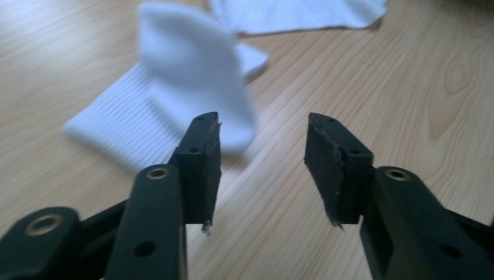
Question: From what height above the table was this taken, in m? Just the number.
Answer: 0.151

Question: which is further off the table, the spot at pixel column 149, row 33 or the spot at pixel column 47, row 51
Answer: spot at pixel column 149, row 33

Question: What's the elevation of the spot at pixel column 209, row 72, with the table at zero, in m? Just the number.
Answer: 0.029

